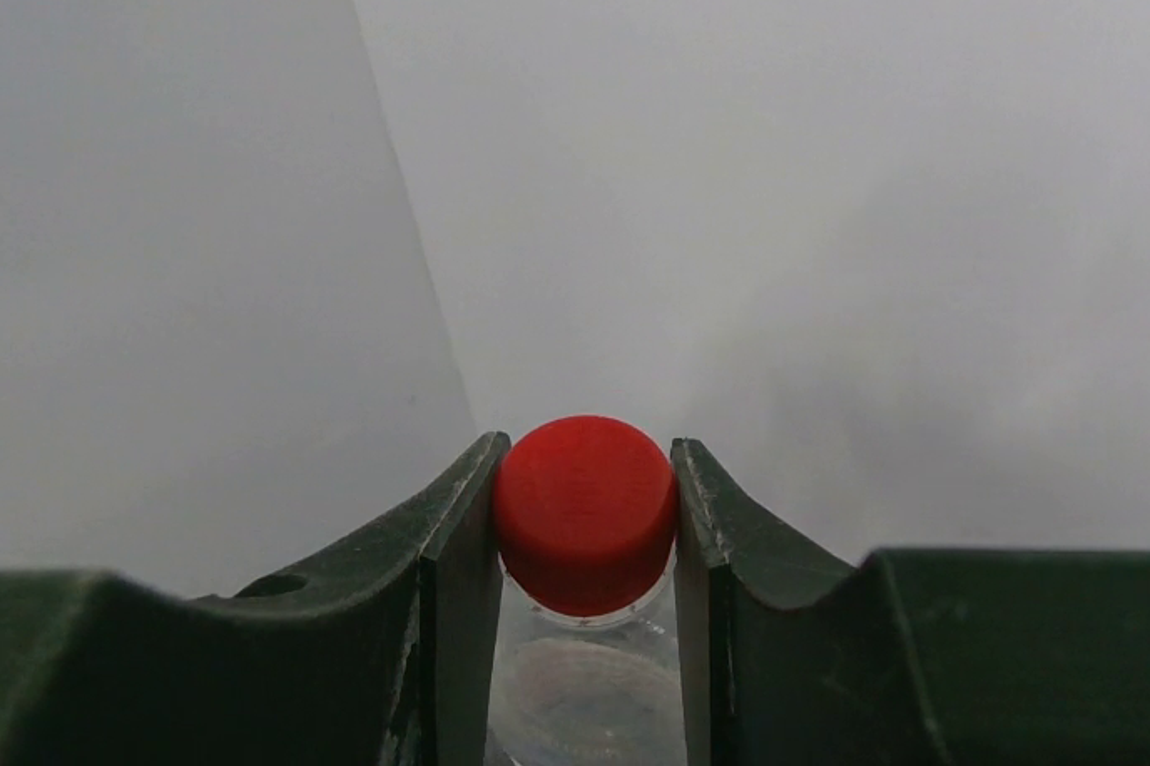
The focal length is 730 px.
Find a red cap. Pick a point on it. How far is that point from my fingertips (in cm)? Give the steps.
Where the fingertips would meet: pixel (596, 454), depth ≈ 14.9 cm
Red cap: pixel (584, 484), depth ≈ 11.8 cm
Forward = object depth - fingertip depth = 11.8 - 14.9 = -3.1 cm
Right of the fingertips ≈ -0.1 cm
Down from the fingertips ≈ 0.1 cm
Distance = √(forward² + right² + down²) = √((-3.1)² + (-0.1)² + 0.1²) = 3.1 cm
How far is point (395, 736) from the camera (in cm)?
7.1
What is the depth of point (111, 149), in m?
0.307
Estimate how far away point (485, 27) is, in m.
0.280
